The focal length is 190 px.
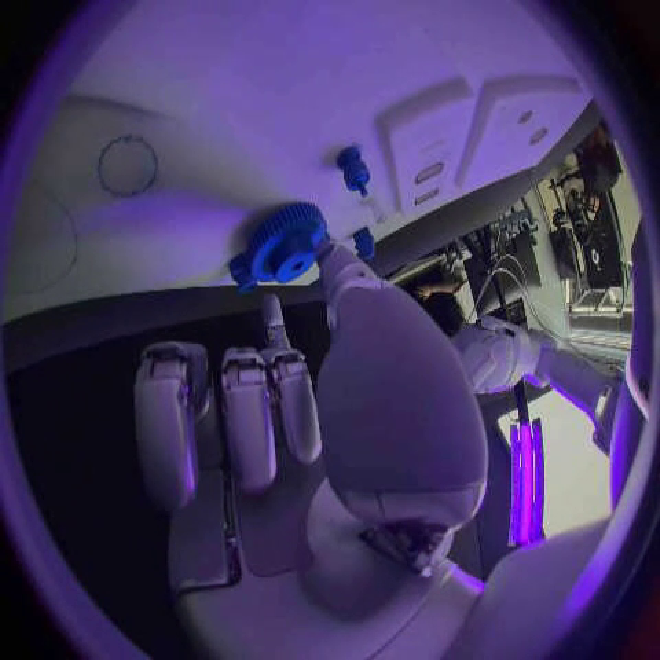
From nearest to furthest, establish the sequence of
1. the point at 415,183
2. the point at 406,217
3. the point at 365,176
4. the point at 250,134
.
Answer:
1. the point at 250,134
2. the point at 365,176
3. the point at 415,183
4. the point at 406,217

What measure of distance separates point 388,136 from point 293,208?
0.211 feet

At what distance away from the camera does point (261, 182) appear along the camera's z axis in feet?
0.260

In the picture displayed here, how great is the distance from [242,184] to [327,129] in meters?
0.045

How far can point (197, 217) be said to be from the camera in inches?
2.99

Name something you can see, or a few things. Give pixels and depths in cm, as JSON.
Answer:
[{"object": "blue peg", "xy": [355, 169], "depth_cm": 8.2}]

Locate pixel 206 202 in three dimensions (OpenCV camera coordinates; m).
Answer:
(-0.057, -0.050, 0.072)

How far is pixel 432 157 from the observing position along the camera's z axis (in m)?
0.090

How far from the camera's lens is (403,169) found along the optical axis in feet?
0.321

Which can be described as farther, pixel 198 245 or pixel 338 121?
pixel 198 245

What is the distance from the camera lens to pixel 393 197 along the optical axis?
14.0 cm

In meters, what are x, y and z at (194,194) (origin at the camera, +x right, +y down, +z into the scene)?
(-0.059, -0.049, 0.063)

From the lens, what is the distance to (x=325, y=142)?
0.071m

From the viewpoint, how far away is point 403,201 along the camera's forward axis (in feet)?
0.453

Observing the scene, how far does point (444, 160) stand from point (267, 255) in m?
0.138

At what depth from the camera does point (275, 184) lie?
0.085 meters

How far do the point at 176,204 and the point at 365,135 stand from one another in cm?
9.5

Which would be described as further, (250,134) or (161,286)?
(161,286)
